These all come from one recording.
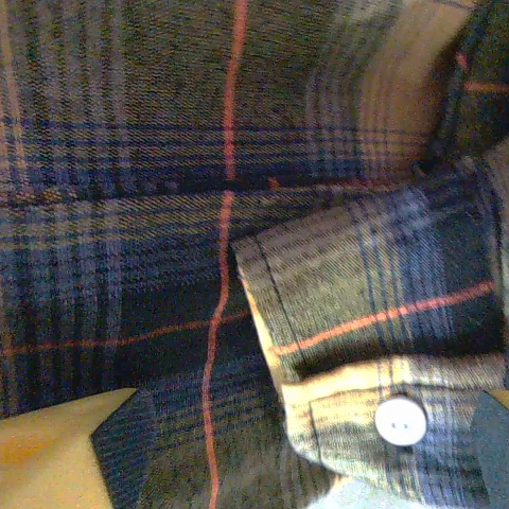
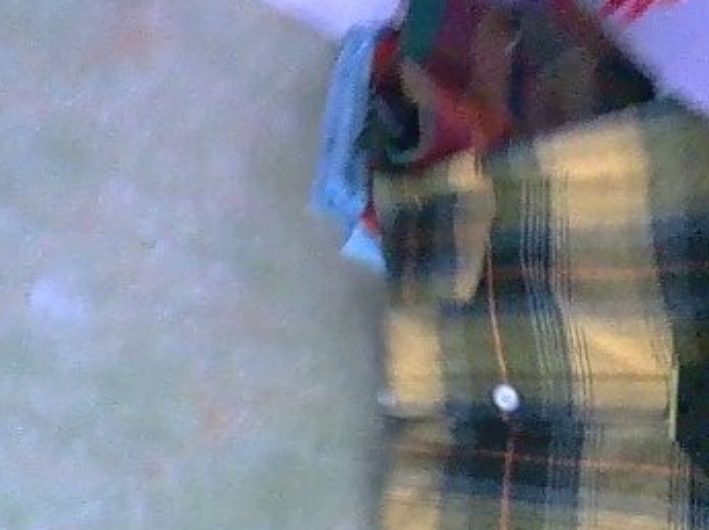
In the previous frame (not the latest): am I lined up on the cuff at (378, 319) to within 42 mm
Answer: yep
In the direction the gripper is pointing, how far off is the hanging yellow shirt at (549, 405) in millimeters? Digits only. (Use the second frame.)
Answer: 285
